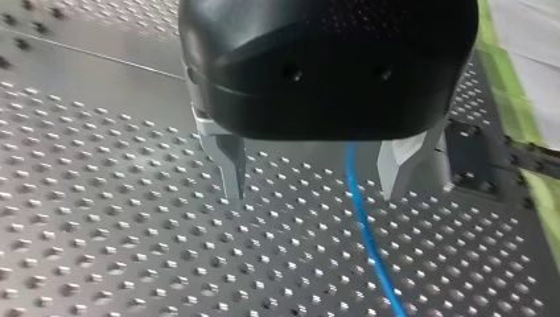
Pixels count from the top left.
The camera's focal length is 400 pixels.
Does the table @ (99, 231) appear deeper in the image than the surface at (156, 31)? Nope.
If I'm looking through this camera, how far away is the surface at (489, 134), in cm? It's about 44.9 centimetres away.
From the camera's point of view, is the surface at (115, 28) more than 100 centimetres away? Nope.
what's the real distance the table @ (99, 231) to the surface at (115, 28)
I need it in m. About 0.244 metres, straight-line.
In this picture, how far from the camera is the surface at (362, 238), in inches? Somewhere near 12.4 inches.
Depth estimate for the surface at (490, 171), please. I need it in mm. The depth is 403 millimetres.
